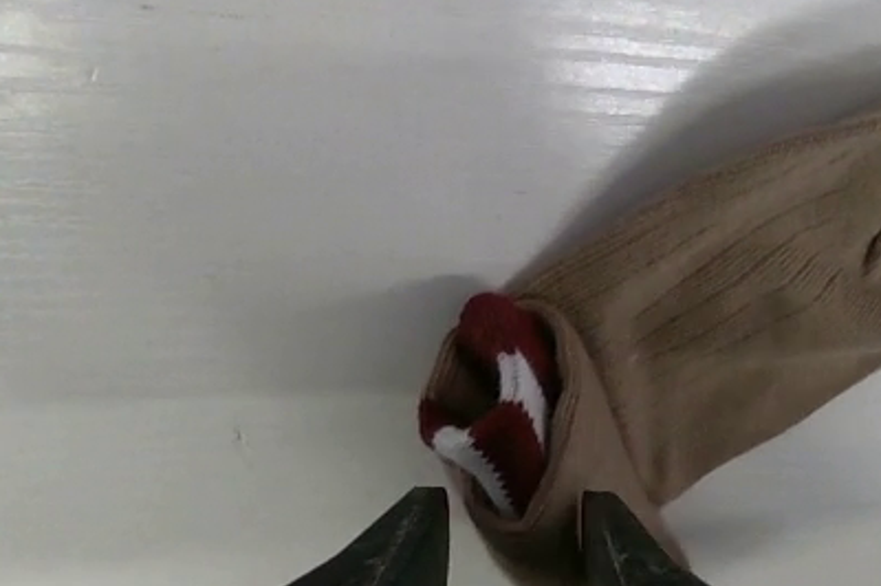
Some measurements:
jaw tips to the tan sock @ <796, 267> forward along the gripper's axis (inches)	1.6
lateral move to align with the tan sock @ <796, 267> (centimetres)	5.3 to the right
